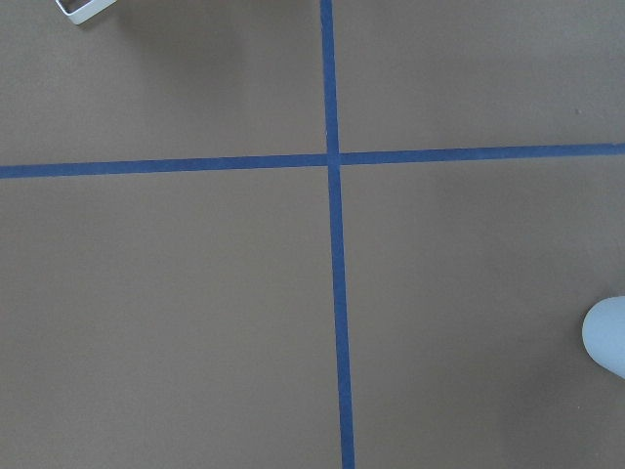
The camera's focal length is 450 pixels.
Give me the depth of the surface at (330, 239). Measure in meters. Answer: 0.36m
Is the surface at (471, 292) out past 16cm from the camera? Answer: yes
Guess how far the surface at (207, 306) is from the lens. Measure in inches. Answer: 14in
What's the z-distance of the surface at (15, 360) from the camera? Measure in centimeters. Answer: 35cm
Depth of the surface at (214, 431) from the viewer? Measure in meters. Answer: 0.35m
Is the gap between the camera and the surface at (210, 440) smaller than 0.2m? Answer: no
